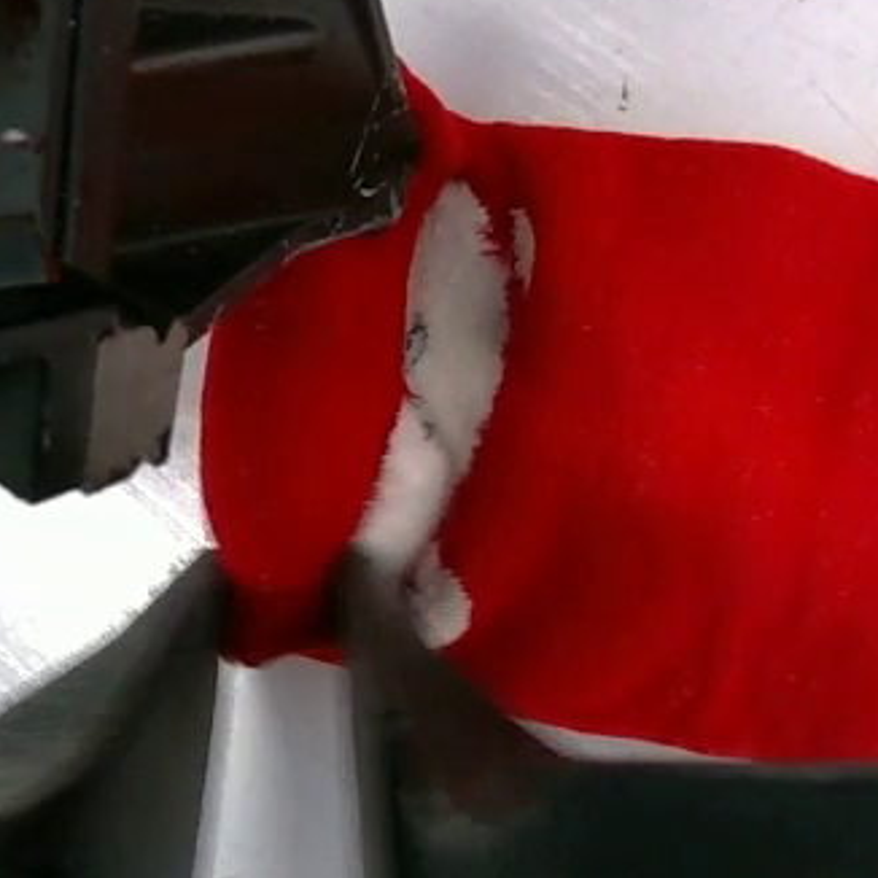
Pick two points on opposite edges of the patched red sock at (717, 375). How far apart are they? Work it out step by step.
Actual span ~ 7.8 cm
Edges: (657, 739), (755, 146)
Apparent span = sqrt((755 - 657)**2 + (739 - 146)**2) = 601 px
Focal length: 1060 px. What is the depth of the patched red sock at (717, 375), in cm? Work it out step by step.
Distance from the camera = focal length * actual span / apparent span = 1060 * 7.8 / 601 = 13.8 cm
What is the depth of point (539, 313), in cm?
14.0
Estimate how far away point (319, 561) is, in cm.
14.5
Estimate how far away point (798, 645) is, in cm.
13.8
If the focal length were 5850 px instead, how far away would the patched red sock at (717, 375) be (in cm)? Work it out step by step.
Distance from the camera = focal length * actual span / apparent span = 5850 * 7.8 / 601 = 75.9 cm
